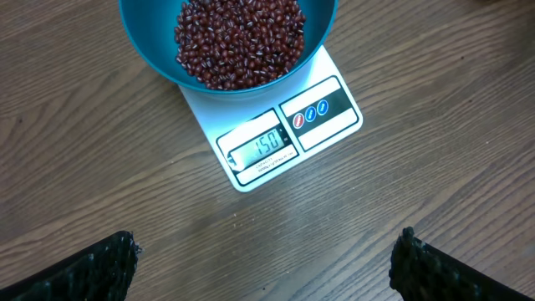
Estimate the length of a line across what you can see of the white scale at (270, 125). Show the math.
Real size: about 15.2 cm
Opposite edges: (209, 142), (339, 71)
Size in the image = sqrt((339 - 209)^2 + (142 - 71)^2) = 148 px
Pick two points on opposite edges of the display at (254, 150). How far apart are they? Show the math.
Real size: about 5.2 cm
Opposite edges: (234, 161), (280, 136)
Size in the image = sqrt((280 - 234)^2 + (161 - 136)^2) = 52 px
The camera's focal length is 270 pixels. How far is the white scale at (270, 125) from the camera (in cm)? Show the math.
Distance = focal length * real size / size in the image = 270 * 15.2 / 148 = 27.7 cm
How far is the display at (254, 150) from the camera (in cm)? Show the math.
Distance = focal length * real size / size in the image = 270 * 5.2 / 52 = 27.0 cm
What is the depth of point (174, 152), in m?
0.293
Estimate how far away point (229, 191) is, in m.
0.288
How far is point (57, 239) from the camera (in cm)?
28.1
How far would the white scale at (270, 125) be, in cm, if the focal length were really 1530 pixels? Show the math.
Distance = focal length * real size / size in the image = 1530 * 15.2 / 148 = 157.1 cm
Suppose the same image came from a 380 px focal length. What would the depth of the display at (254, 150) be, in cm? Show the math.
Distance = focal length * real size / size in the image = 380 * 5.2 / 52 = 38.0 cm
